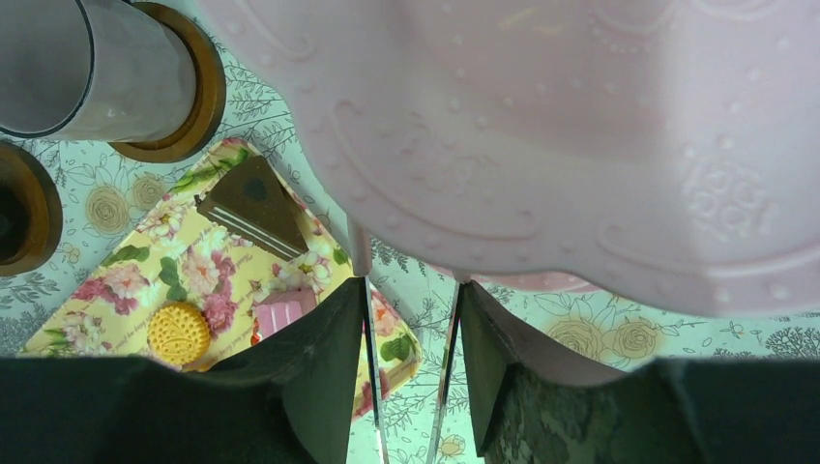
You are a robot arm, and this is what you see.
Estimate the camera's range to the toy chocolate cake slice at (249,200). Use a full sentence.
The distance from the camera to the toy chocolate cake slice at (249,200) is 26.4 centimeters.
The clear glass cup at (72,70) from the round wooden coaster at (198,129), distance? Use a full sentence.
Measured point to point, the clear glass cup at (72,70) and the round wooden coaster at (198,129) are 8.2 centimeters apart.
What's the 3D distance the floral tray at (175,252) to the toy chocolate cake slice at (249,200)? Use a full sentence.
distance from the floral tray at (175,252) to the toy chocolate cake slice at (249,200) is roughly 10.3 centimeters
